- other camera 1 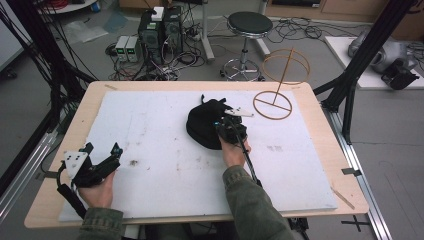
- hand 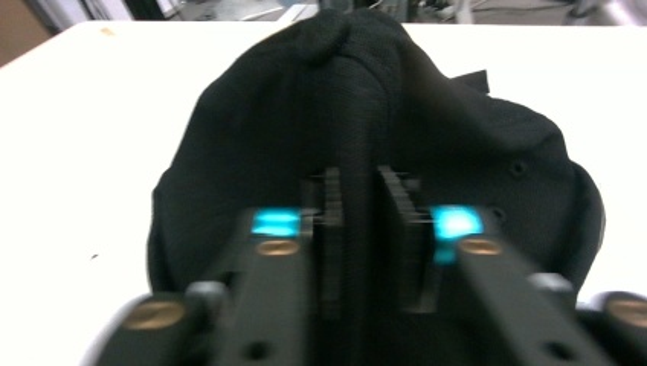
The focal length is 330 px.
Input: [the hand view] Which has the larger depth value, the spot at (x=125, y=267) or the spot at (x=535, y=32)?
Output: the spot at (x=535, y=32)
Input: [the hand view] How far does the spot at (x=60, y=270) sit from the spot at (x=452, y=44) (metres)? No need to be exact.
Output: roughly 0.32 m
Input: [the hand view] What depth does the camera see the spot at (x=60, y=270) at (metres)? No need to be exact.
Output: roughly 0.18 m
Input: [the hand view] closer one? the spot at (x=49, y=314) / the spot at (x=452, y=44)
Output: the spot at (x=49, y=314)
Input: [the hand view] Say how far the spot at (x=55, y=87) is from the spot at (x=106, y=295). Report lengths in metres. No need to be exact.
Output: roughly 0.28 m
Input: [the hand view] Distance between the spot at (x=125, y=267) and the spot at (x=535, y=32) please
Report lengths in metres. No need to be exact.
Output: roughly 0.34 m
